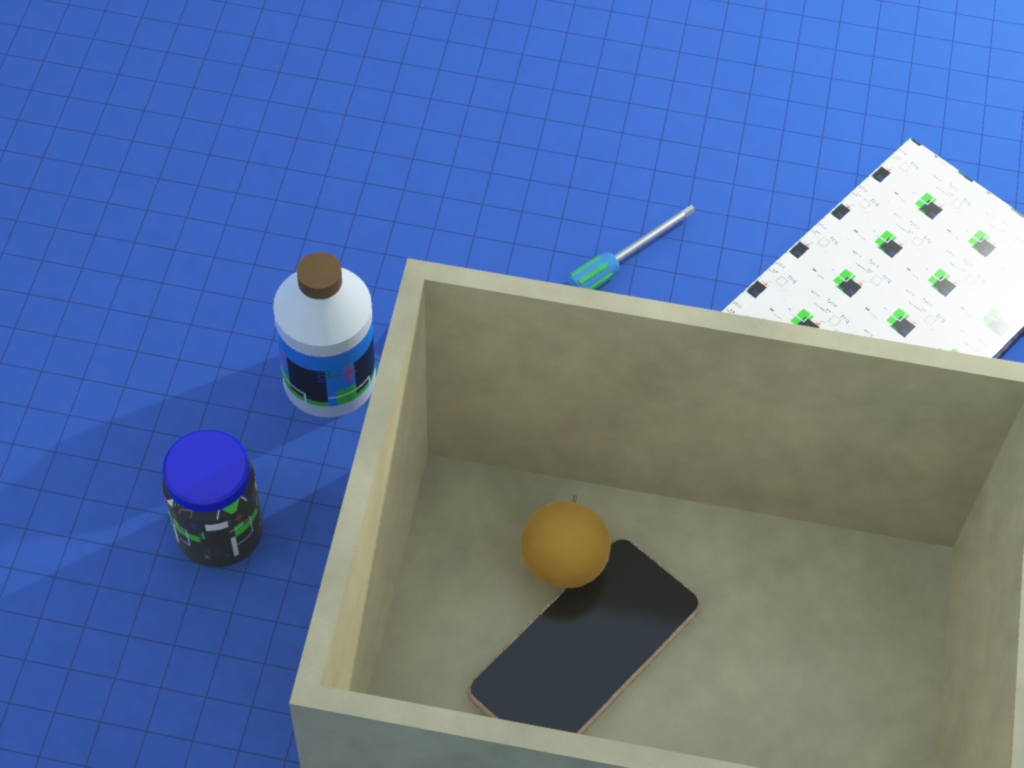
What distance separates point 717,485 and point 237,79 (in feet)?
1.727

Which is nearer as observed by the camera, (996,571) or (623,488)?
(996,571)

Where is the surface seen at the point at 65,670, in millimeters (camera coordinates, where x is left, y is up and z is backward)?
(296, -190, -1293)

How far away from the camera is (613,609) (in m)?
1.315

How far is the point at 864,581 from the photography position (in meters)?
1.340

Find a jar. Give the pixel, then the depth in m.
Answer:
(212, 498), 1.257 m

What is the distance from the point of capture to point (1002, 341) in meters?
1.433

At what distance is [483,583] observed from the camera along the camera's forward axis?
1.332 metres

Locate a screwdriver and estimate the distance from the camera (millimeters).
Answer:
(610, 262), 1456 millimeters

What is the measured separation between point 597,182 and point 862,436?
1.185 ft

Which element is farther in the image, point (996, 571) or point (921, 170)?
point (921, 170)

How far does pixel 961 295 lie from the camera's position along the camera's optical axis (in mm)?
1454

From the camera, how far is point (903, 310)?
1445 millimetres

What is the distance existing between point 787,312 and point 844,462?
0.186 metres

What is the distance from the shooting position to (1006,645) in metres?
1.113

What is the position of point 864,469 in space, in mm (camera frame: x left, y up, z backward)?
(-233, -57, -1291)

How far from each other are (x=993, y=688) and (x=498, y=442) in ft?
1.273

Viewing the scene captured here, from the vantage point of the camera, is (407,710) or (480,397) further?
(480,397)

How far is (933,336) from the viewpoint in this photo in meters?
1.434
